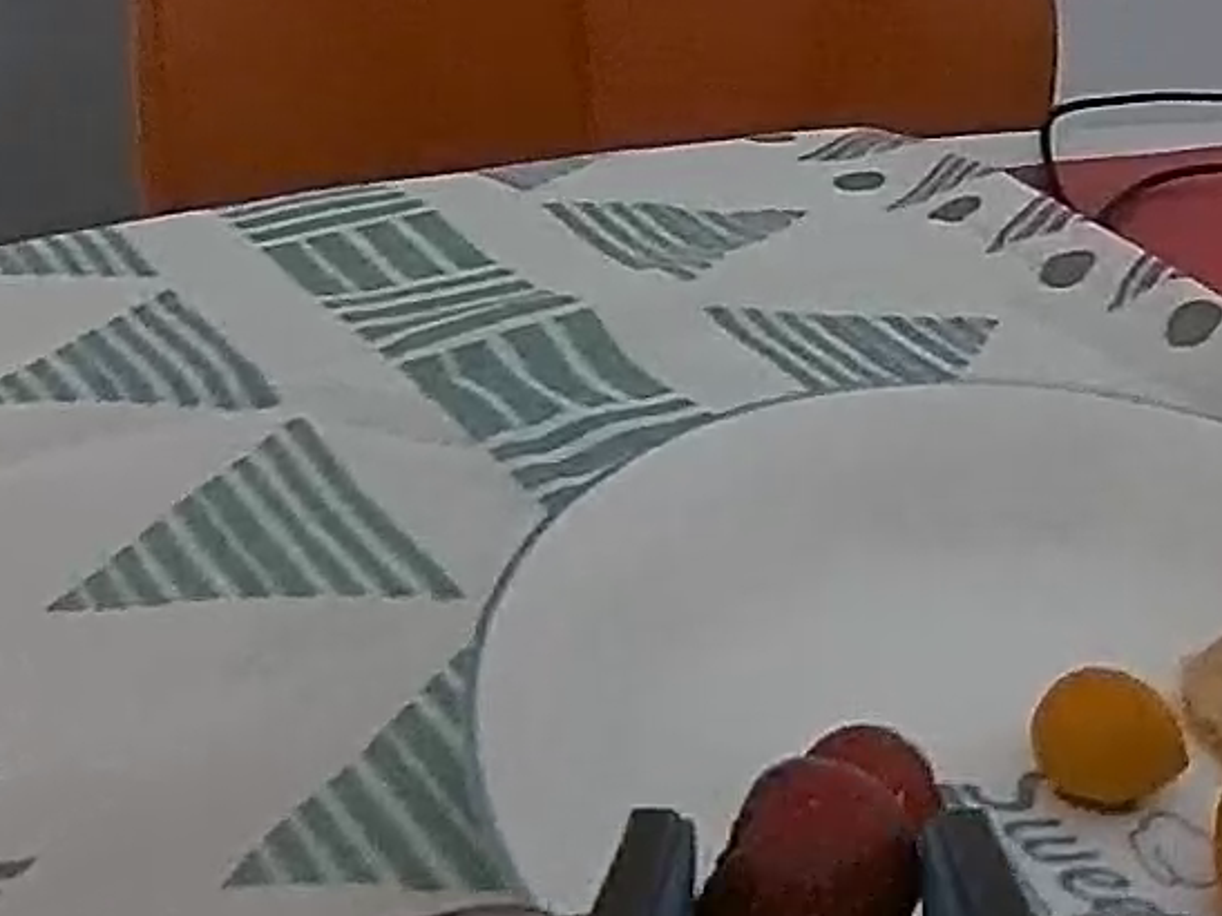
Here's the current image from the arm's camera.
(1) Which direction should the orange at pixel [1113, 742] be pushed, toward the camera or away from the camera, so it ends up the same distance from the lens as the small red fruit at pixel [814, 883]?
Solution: toward the camera
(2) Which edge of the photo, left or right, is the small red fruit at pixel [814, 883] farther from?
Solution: left
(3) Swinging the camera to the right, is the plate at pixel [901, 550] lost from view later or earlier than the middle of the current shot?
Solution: later
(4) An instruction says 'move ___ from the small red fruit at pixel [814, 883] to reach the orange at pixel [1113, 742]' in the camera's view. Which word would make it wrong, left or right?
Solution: left
